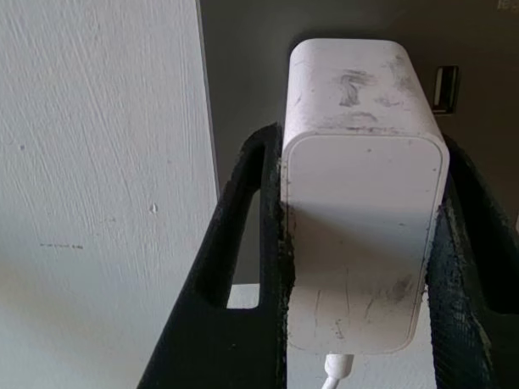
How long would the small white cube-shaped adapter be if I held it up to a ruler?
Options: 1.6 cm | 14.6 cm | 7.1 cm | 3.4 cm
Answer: 7.1 cm
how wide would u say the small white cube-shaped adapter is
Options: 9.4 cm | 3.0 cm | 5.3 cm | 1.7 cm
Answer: 3.0 cm
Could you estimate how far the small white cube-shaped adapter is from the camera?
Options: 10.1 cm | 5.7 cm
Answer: 10.1 cm
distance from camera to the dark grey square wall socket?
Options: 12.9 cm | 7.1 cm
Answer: 12.9 cm
